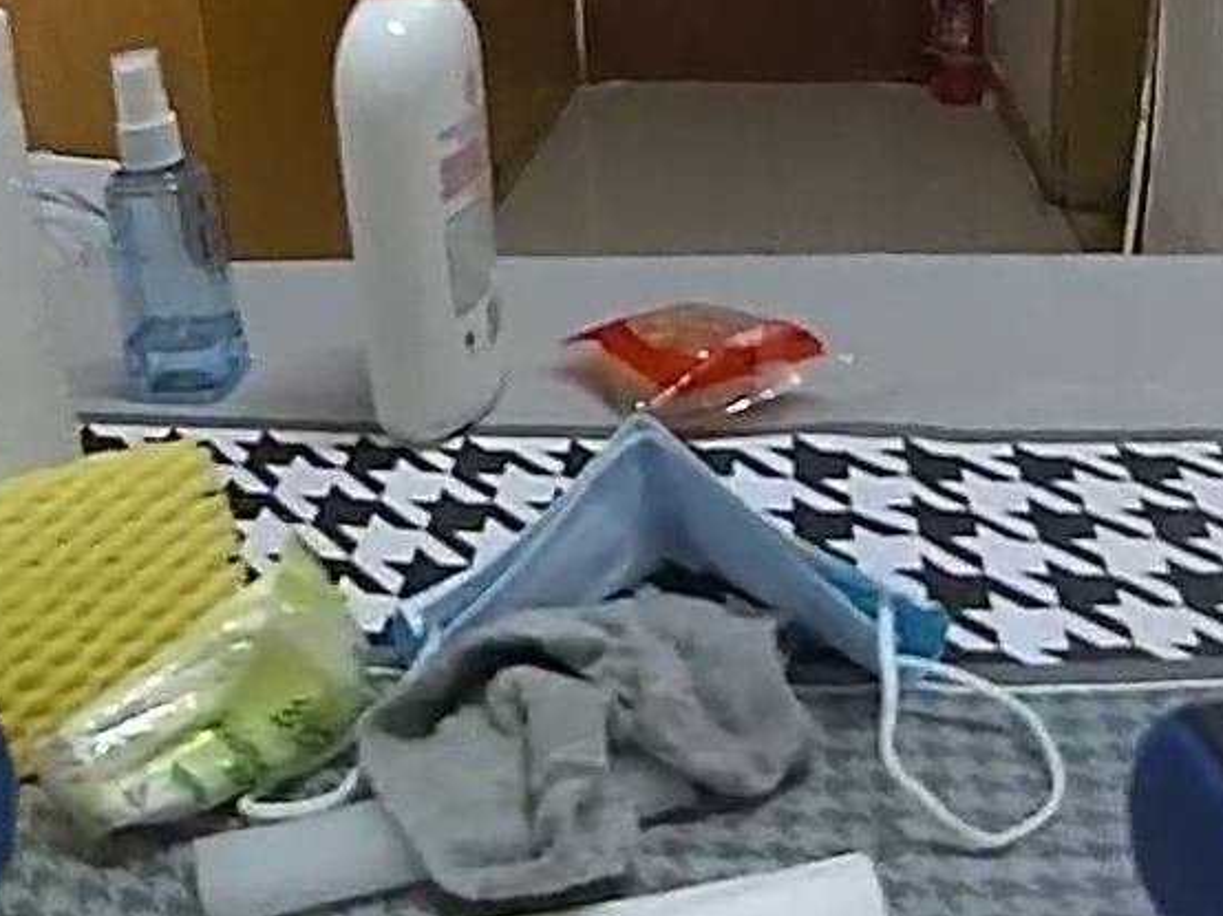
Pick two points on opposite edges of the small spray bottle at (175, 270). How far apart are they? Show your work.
Real size ~ 13.0 cm
Opposite edges: (152, 50), (190, 401)
Size in pixels = sqrt((190 - 152)**2 + (401 - 50)**2) = 353 px
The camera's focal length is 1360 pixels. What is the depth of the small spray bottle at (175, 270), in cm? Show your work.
Depth = focal length * real size / size in pixels = 1360 * 13.0 / 353 = 50.1 cm
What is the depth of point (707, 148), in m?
3.365
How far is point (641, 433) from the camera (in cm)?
35.3
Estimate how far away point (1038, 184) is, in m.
3.012
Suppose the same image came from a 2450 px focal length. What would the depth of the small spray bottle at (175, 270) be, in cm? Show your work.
Depth = focal length * real size / size in pixels = 2450 * 13.0 / 353 = 90.2 cm
